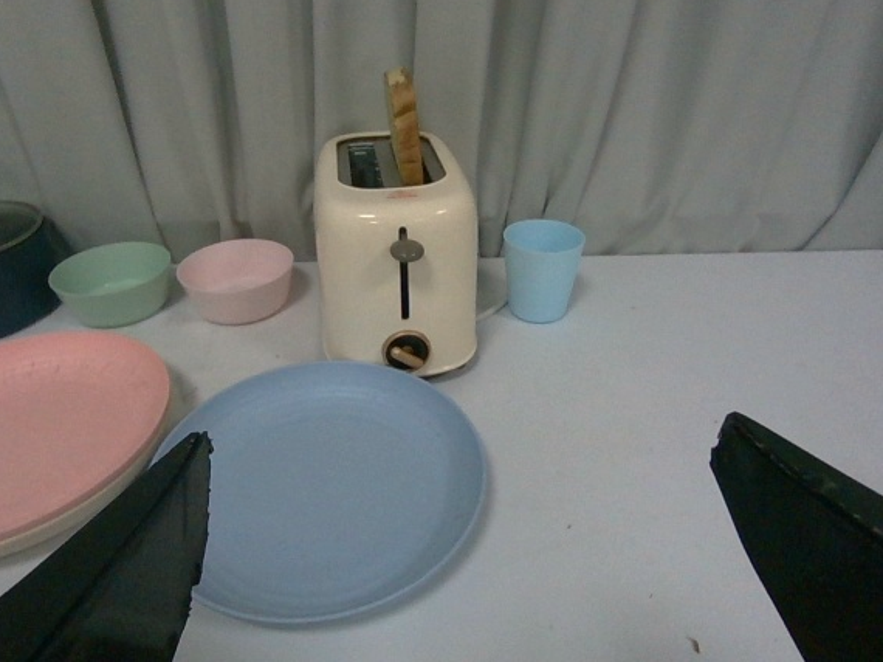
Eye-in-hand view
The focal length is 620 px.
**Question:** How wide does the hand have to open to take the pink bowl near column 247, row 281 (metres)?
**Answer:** Best guess: 0.111 metres.

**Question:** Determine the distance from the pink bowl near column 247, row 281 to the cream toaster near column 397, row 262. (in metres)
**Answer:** I'd say 0.264 metres.

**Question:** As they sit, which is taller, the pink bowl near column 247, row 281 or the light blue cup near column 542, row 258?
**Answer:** It's the light blue cup.

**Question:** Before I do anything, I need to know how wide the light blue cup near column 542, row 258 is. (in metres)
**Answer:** Roughly 0.064 metres.

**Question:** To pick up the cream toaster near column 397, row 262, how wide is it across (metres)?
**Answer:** Probably around 0.124 metres.

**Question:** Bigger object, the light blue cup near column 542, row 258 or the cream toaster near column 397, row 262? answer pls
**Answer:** The cream toaster is physically larger.

